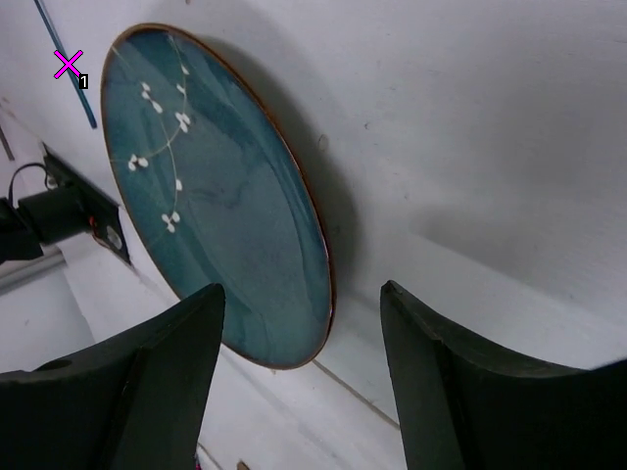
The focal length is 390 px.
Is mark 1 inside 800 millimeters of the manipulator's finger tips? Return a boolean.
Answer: true
